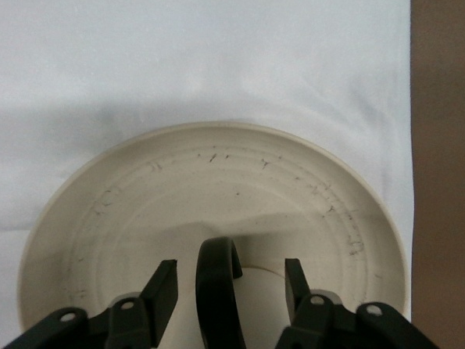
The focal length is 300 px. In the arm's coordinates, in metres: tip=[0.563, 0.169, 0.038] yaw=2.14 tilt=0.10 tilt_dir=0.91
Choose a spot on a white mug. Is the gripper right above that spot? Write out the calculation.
White mug: at (261, 286)
Spot straight below the gripper: (230, 272)
Error right in the picture: about 0.018 m
Error up in the picture: about -0.015 m
Picture right, in the arm's axes = (cos(yaw), sin(yaw)) = (cos(2.14), sin(2.14)) = (-0.539, 0.842)
Picture up, in the arm's axes = (-sin(yaw), cos(yaw)) = (-0.842, -0.539)
Move = error right * picture right + error up * picture up = 0.018 * (-0.539, 0.842) + (-0.015) * (-0.842, -0.539) = (0.003, 0.023) m
Goal = tip + move = (0.563, 0.169) + (0.003, 0.023) = (0.566, 0.192) m
Length of the move = sqrt(0.003^2 + 0.023^2) = 0.023 m
Lined up (within 0.02 m)? 0.023 >= 0.02, so no
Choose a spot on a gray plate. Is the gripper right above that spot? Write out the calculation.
Gray plate: at (217, 185)
Spot straight below the gripper: (230, 272)
Error right in the picture: about -0.007 m
Error up in the picture: about 0.040 m
Picture right, in the arm's axes = (cos(yaw), sin(yaw)) = (cos(2.14), sin(2.14)) = (-0.539, 0.842)
Picture up, in the arm's axes = (-sin(yaw), cos(yaw)) = (-0.842, -0.539)
Move = error right * picture right + error up * picture up = -0.007 * (-0.539, 0.842) + 0.040 * (-0.842, -0.539) = (-0.030, -0.027) m
Goal = tip + move = (0.563, 0.169) + (-0.030, -0.027) = (0.533, 0.142) m
Length of the move = sqrt((-0.030)^2 + (-0.027)^2) = 0.040 m
Lined up (within 0.02 m)? 0.040 >= 0.02, so no
